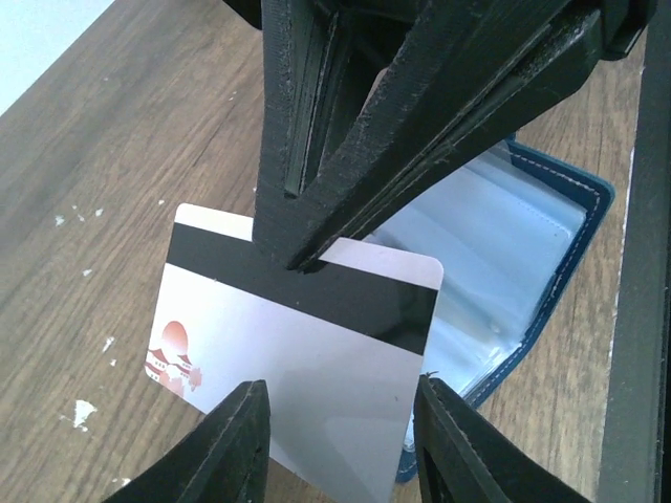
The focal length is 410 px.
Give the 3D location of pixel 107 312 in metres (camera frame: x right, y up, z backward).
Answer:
(-0.158, -0.039, -0.277)

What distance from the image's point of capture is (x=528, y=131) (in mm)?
246

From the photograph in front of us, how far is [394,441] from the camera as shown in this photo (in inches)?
3.27

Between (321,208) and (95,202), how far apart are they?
344 mm

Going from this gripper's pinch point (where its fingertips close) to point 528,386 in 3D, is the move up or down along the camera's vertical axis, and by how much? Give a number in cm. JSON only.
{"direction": "down", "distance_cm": 2.1}

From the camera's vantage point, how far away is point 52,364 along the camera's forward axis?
0.268 meters

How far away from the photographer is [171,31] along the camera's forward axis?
0.500m

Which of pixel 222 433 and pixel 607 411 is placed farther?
pixel 607 411

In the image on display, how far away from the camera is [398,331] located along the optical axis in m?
0.082

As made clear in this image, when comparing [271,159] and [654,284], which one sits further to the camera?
[654,284]

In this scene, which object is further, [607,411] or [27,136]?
[27,136]

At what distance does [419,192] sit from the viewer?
0.301 feet

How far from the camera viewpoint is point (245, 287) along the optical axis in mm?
104

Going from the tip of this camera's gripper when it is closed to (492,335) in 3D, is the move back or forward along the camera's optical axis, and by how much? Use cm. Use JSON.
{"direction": "forward", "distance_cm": 8.3}

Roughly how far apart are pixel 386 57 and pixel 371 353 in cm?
7.9

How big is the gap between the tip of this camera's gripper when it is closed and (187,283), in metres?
0.055

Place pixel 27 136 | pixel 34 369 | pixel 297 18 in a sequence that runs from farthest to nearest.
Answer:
pixel 27 136 → pixel 34 369 → pixel 297 18

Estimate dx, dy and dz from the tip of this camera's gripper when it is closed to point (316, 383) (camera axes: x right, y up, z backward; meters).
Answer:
(-0.006, 0.006, 0.003)

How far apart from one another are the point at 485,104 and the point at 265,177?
4.9 centimetres

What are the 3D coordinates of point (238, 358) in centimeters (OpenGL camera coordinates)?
(-2.6, -2.6, -10.3)

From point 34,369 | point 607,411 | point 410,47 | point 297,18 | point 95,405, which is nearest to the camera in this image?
point 410,47

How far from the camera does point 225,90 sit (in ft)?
1.257

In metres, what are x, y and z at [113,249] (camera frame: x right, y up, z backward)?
(-0.173, 0.004, -0.311)

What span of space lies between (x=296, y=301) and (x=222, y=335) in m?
0.025

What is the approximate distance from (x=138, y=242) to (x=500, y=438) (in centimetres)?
30.2

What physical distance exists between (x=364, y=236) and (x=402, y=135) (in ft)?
0.091

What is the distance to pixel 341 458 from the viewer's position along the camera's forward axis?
0.089 metres
